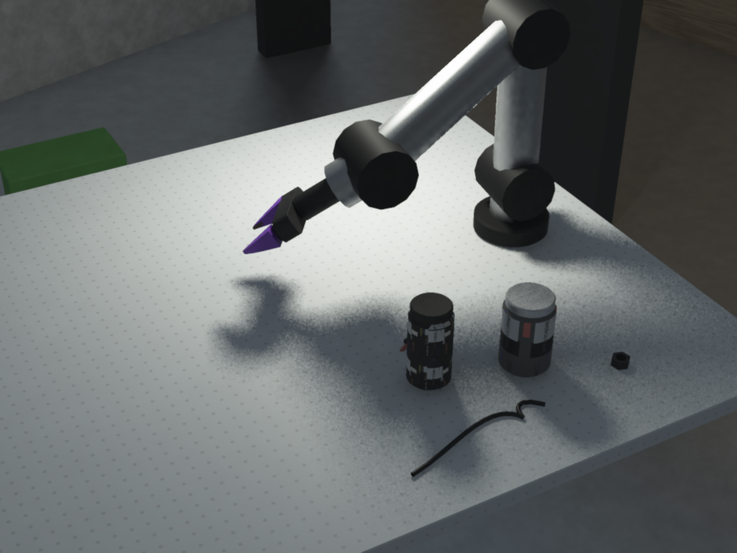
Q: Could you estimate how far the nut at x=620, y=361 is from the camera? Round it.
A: Approx. 1.8 m.
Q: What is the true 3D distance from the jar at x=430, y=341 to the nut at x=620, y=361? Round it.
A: Approx. 0.3 m.
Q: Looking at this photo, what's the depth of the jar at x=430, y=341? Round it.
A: Approx. 1.7 m.
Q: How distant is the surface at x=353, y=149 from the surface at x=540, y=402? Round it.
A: Approx. 0.5 m.
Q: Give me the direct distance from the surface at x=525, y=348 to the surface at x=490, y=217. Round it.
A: Approx. 0.4 m.
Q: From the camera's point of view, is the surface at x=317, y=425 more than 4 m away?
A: Nope.
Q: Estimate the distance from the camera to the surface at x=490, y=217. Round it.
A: Approx. 2.1 m.
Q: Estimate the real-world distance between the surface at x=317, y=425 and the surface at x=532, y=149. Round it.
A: Approx. 0.6 m.
